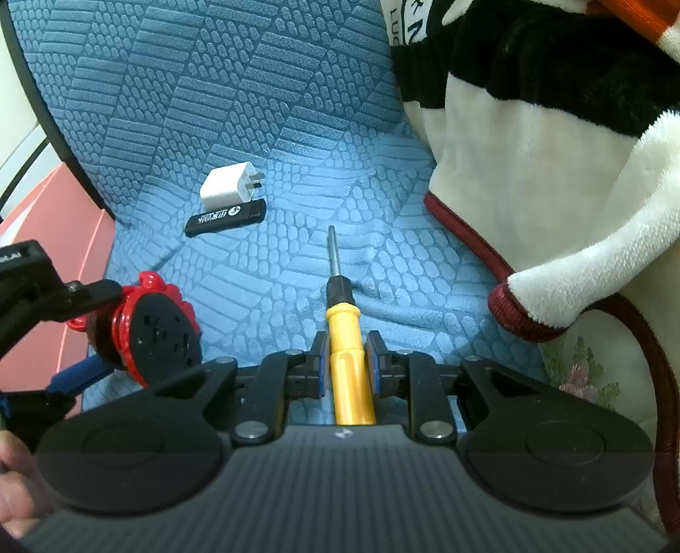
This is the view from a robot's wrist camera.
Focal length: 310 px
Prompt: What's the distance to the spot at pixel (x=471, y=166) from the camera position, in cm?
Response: Around 17.1 centimetres.

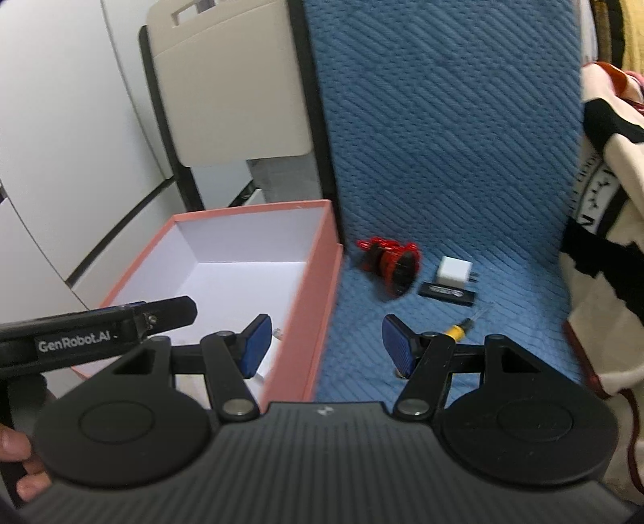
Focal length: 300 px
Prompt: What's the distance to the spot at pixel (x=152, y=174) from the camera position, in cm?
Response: Around 62.3 centimetres.

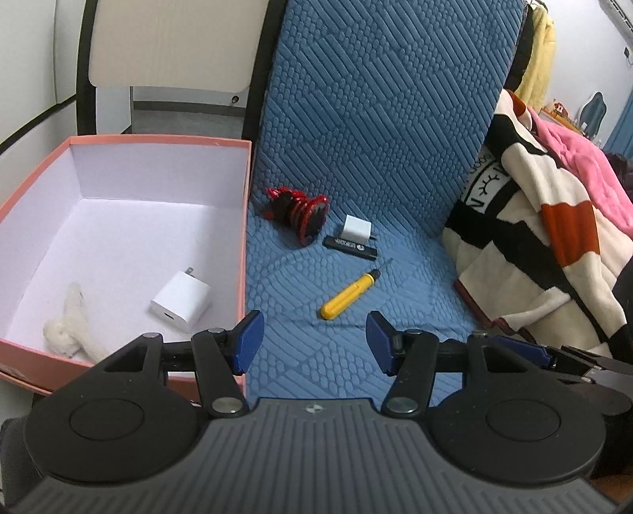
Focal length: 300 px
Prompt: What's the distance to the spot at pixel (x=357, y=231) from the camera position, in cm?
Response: Around 45.9 centimetres.

